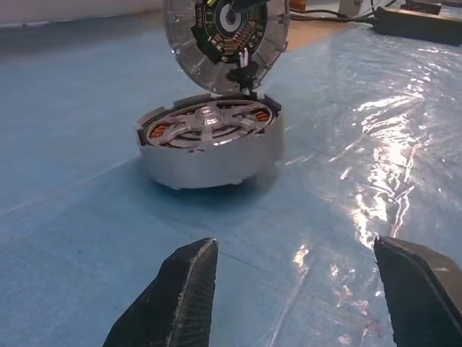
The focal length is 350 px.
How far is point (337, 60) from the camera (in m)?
0.533
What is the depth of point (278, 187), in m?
0.224
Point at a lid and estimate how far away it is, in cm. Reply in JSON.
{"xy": [208, 35], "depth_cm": 21.1}
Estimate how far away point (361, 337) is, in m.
0.137
